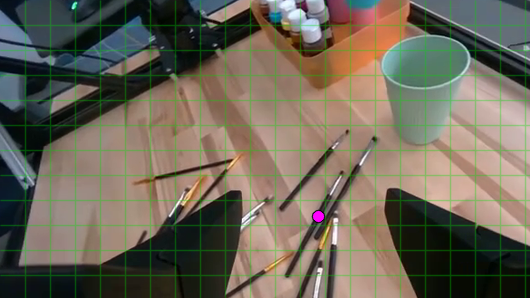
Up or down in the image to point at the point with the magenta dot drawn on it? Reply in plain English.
In the picture, down.
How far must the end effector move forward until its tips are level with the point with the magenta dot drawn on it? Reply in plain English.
Around 19.5 cm to go.
